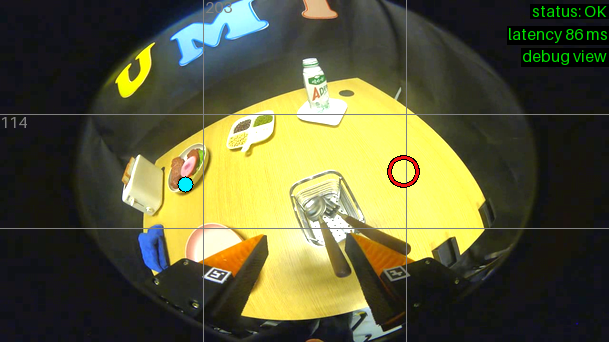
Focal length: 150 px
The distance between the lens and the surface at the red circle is 11.0 in.
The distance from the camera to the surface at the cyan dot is 13.8 in.
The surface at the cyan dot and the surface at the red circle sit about 22.9 in from each other.
